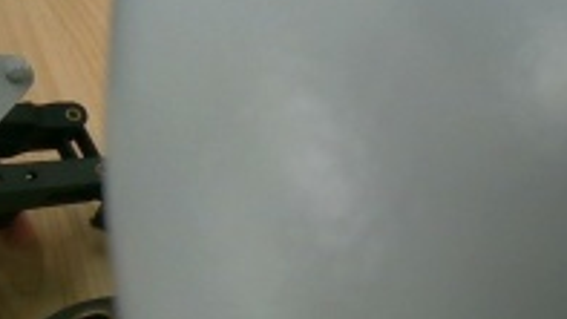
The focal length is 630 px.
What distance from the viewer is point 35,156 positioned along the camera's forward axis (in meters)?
0.28

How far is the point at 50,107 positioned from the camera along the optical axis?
227mm

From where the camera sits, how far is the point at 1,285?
0.26 m

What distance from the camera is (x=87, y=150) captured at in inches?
9.36

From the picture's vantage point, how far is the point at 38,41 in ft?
1.16

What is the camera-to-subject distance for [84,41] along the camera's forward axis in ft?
1.15
